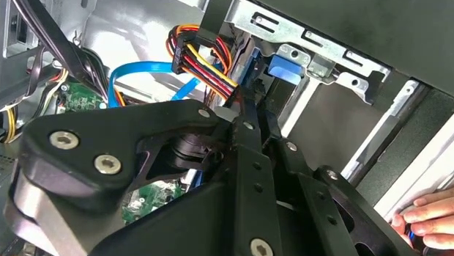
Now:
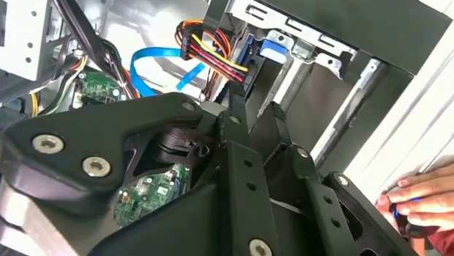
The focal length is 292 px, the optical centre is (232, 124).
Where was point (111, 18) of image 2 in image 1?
[97, 24]
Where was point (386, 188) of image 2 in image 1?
[400, 207]
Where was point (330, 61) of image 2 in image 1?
[355, 82]
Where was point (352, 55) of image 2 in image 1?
[384, 75]
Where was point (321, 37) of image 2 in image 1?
[346, 54]
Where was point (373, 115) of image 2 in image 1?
[407, 148]
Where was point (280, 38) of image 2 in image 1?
[294, 54]
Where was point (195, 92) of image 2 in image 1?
hidden
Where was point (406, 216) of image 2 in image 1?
[421, 237]
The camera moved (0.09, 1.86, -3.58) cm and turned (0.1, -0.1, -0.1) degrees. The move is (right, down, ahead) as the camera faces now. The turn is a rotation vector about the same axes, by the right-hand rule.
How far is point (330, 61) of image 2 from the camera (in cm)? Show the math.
Same point in image 1: (355, 82)
Lens distortion: small
With the camera's turn undone = (355, 82) rotated by (-0.1, 0.1, 0.1) degrees = (356, 83)
Parallax in x = 356 - 330 = 26 px
Pixels from centre = 356 - 232 = 124 px
Depth = (focal length * move right - pixels from centre * move ahead) / parallax = (292 * 0.09 - 124 * (-3.58)) / 26 = (26.28 - (-443.92)) / 26 = 470.2 / 26 = 18.1 cm
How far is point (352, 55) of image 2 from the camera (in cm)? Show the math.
Same point in image 1: (384, 75)
Lens distortion: small
With the camera's turn undone = (384, 75) rotated by (-0.1, 0.1, 0.1) degrees = (385, 76)
Parallax in x = 385 - 352 = 33 px
Pixels from centre = 385 - 232 = 153 px
Depth = (focal length * move right - pixels from centre * move ahead) / parallax = (292 * 0.09 - 153 * (-3.58)) / 33 = (26.28 - (-547.74)) / 33 = 574.02 / 33 = 17.4 cm
